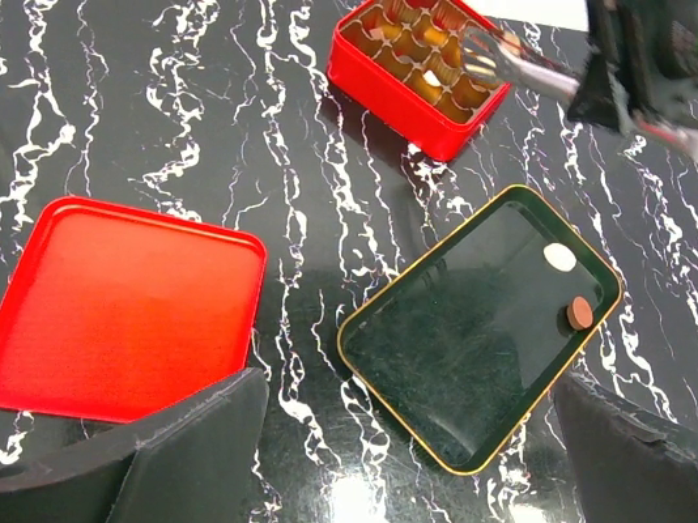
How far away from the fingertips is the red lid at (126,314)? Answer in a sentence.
That's about 369mm.
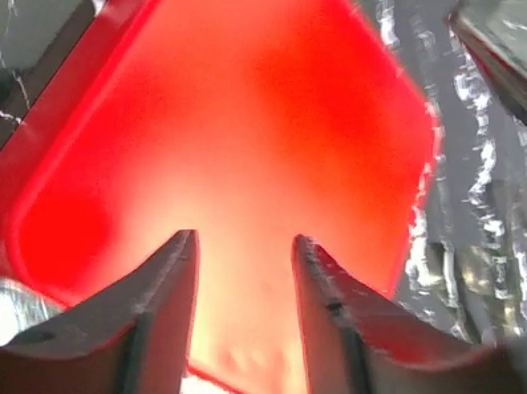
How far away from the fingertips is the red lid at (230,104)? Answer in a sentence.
That's about 77mm.
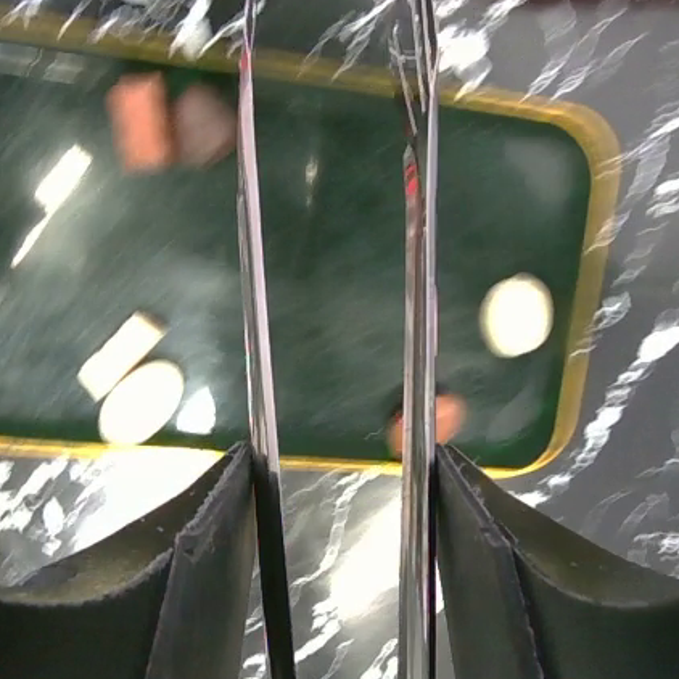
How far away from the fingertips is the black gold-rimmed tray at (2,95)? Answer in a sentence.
That's about 243mm.
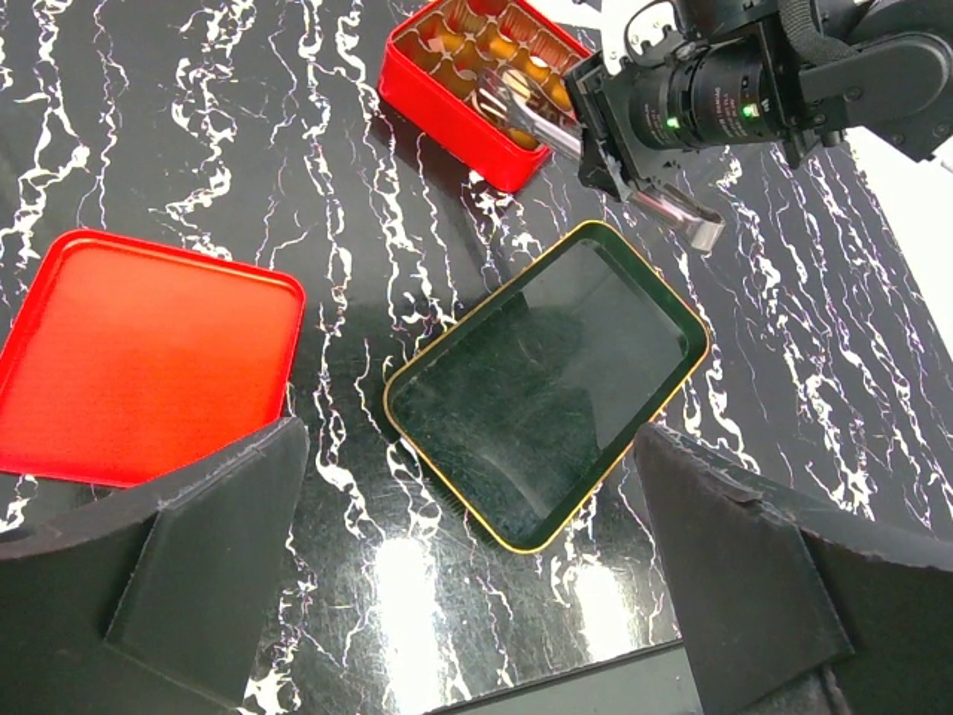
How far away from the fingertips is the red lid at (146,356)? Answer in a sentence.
That's about 374mm.
